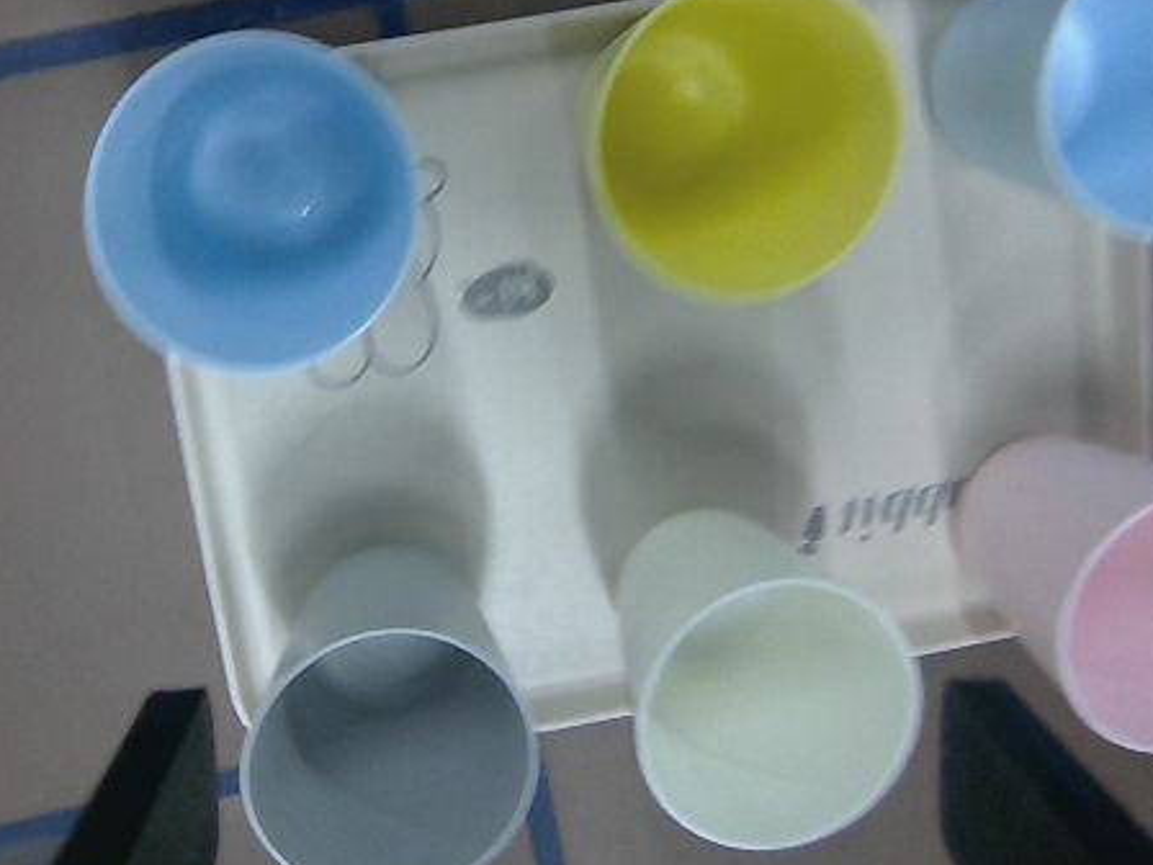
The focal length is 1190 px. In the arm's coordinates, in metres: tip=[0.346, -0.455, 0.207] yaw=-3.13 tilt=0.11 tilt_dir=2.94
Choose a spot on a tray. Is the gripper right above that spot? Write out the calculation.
Tray: at (536, 402)
Spot straight below the gripper: (450, 371)
Offset right in the picture: about 0.028 m
Offset up in the picture: about -0.011 m
Picture right, in the arm's axes = (cos(yaw), sin(yaw)) = (cos(-3.13), sin(-3.13)) = (-1.000, -0.012)
Picture up, in the arm's axes = (-sin(yaw), cos(yaw)) = (0.012, -1.000)
Move = offset right * picture right + offset up * picture up = 0.028 * (-1.000, -0.012) + (-0.011) * (0.012, -1.000) = (-0.028, 0.011) m
Target = tip + move = (0.346, -0.455) + (-0.028, 0.011) = (0.318, -0.444) m
Length of the move = sqrt((-0.028)^2 + 0.011^2) = 0.030 m
Lined up (within 0.02 m)? 0.030 >= 0.02, so no
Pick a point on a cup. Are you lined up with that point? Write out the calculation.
Cup: at (1143, 572)
Spot straight below the gripper: (450, 371)
Offset right in the picture: about 0.202 m
Offset up in the picture: about -0.059 m
Picture right, in the arm's axes = (cos(yaw), sin(yaw)) = (cos(-3.13), sin(-3.13)) = (-1.000, -0.012)
Picture up, in the arm's axes = (-sin(yaw), cos(yaw)) = (0.012, -1.000)
Move = offset right * picture right + offset up * picture up = 0.202 * (-1.000, -0.012) + (-0.059) * (0.012, -1.000) = (-0.203, 0.057) m
Target = tip + move = (0.346, -0.455) + (-0.203, 0.057) = (0.143, -0.398) m
Length of the move = sqrt((-0.203)^2 + 0.057^2) = 0.211 m
Lined up (within 0.02 m)? 0.211 >= 0.02, so no
